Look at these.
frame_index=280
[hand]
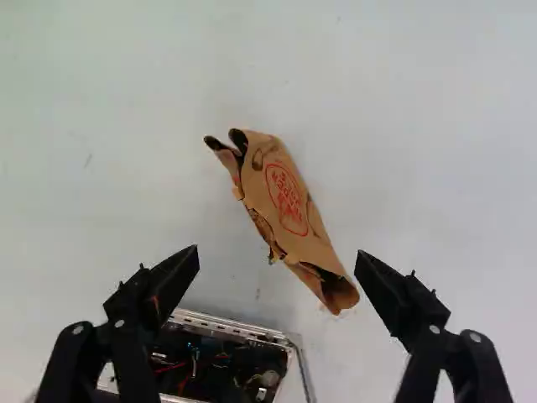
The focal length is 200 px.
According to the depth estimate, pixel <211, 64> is 62.9 cm from the camera.
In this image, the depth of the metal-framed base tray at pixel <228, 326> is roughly 63.1 cm.
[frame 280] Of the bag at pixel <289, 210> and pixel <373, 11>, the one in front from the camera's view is the bag at pixel <289, 210>.
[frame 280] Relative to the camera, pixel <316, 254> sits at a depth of 38.3 cm.
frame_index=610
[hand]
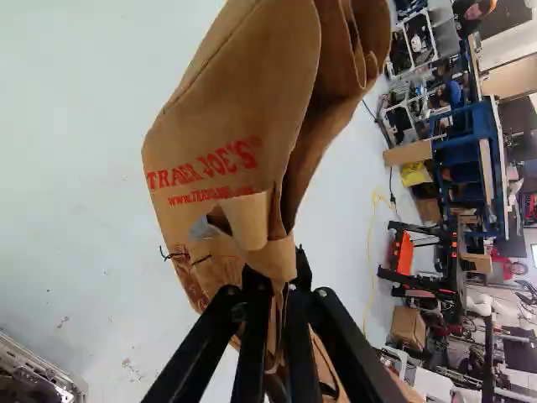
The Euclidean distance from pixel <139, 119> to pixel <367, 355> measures 102.0 cm.
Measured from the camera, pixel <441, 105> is 297.2 cm away.
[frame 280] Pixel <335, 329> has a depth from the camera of 77.3 cm.
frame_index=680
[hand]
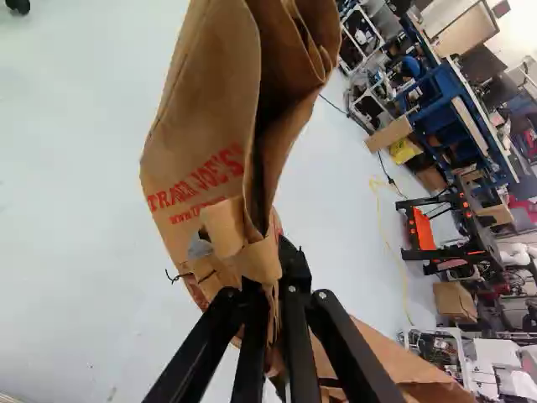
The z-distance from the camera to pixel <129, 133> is 95.6 cm.
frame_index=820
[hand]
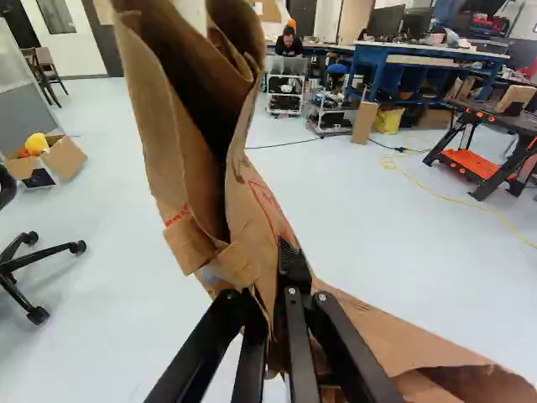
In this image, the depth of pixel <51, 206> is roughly 157.6 cm.
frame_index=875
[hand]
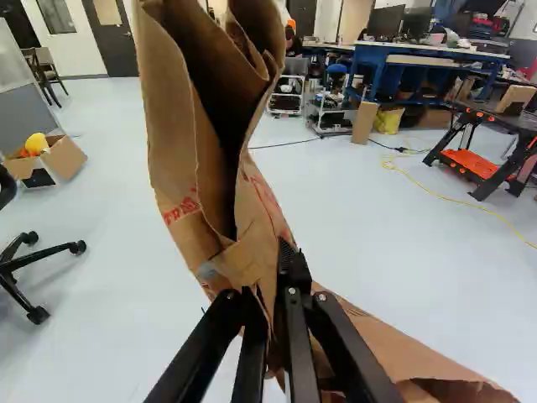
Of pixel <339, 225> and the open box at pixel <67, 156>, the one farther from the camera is the open box at pixel <67, 156>.
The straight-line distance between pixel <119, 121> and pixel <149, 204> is 240.0 cm.
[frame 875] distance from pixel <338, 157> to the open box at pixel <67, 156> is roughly 271.2 cm
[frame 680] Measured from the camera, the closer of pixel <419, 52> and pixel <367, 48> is pixel <367, 48>.
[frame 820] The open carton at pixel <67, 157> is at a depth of 180.6 cm.
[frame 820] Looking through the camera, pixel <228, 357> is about 87.5 cm away.
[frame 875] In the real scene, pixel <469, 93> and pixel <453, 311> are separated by 353.3 cm, point to point.
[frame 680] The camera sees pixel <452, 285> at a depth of 218.1 cm.
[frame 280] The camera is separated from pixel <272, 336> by 64.4 cm.
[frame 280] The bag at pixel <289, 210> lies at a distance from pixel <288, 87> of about 44.8 cm.
